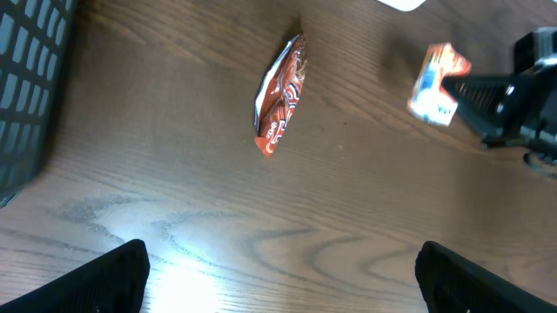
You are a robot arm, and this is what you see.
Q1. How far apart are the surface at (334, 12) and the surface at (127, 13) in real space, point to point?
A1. approx. 281 millimetres

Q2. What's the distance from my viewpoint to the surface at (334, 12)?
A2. approx. 419 millimetres

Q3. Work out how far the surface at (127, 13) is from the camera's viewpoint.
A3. approx. 339 millimetres

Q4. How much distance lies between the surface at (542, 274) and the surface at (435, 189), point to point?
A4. approx. 332 millimetres

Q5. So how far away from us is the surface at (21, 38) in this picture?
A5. approx. 218 millimetres

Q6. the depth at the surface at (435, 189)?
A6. approx. 482 millimetres

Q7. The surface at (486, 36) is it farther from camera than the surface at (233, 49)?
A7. yes

